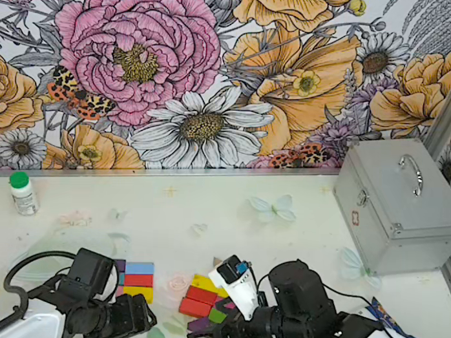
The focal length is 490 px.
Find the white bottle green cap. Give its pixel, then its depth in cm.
(25, 201), 110.8 cm
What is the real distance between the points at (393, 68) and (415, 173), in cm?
25.2
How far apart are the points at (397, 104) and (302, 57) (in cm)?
27.2
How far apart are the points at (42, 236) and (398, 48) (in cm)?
86.5
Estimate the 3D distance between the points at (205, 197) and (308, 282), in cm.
57.7
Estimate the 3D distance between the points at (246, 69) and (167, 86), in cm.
17.6
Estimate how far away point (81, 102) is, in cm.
111.5
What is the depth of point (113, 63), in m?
1.040
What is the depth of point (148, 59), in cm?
103.6
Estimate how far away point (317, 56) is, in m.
1.028
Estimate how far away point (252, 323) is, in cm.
73.4
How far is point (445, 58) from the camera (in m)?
1.040
